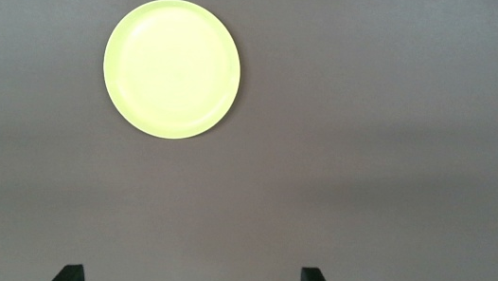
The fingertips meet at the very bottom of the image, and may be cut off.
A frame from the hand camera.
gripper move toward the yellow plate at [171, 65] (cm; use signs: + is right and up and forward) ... -5, 13, 35
